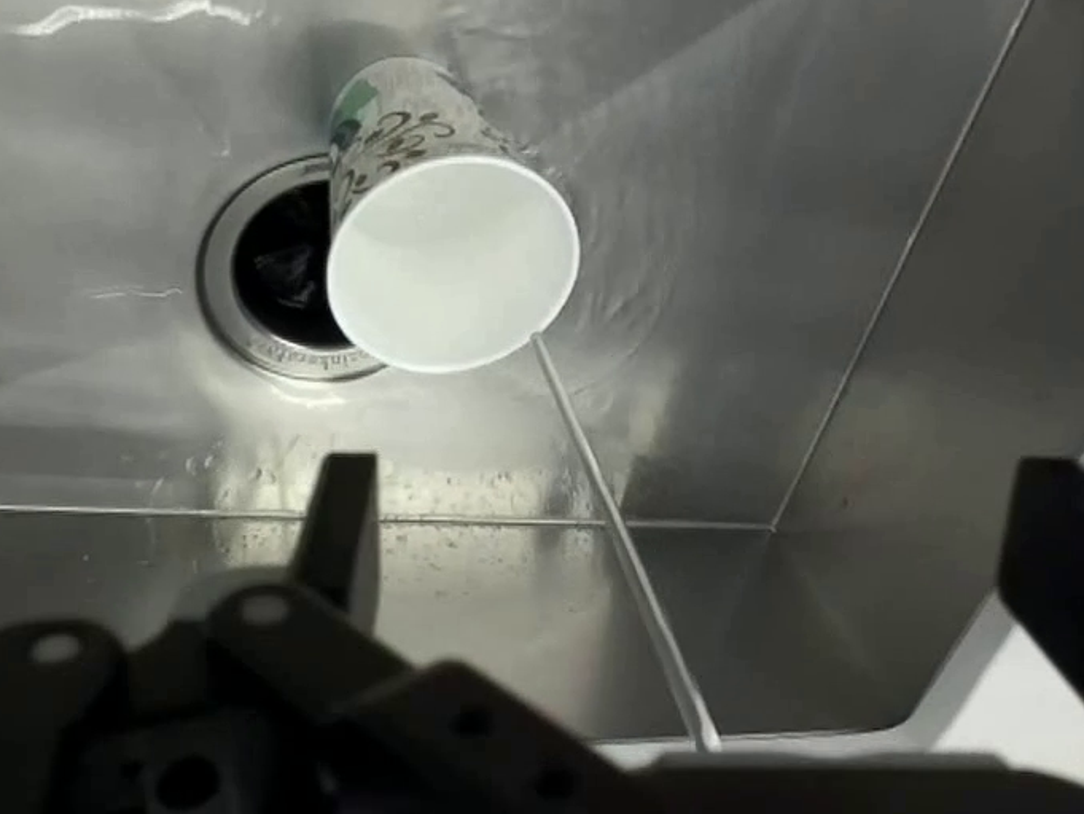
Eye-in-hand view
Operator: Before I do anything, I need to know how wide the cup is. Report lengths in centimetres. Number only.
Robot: 8.1
